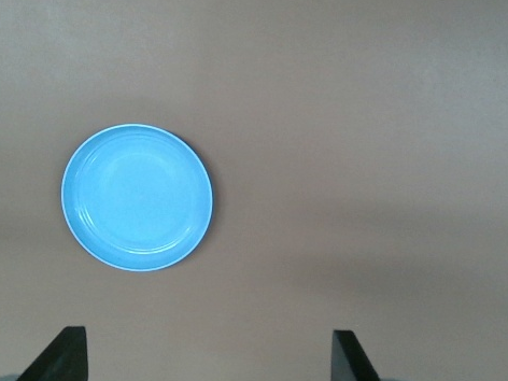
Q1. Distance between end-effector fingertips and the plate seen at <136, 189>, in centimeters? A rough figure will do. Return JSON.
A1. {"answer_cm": 42}

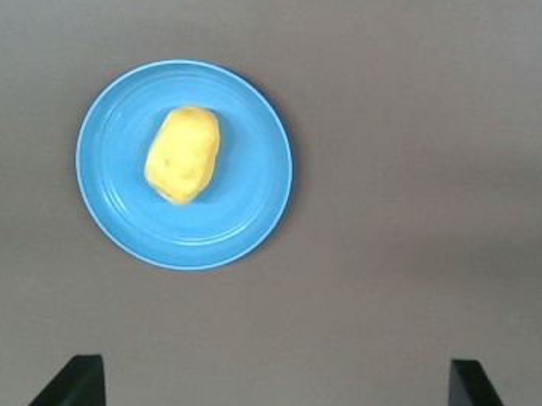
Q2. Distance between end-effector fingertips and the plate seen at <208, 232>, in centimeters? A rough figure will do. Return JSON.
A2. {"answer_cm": 41}

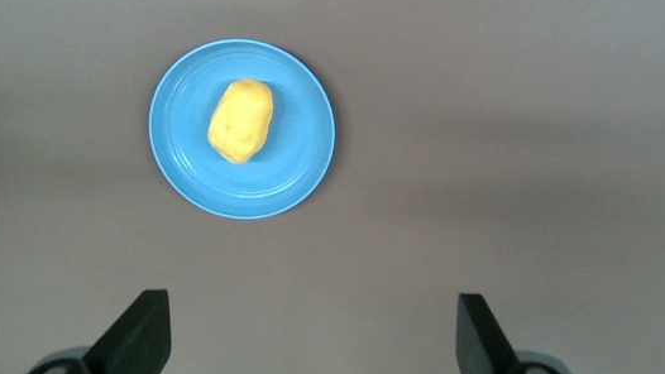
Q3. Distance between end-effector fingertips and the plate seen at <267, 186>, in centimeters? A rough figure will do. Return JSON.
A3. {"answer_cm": 40}

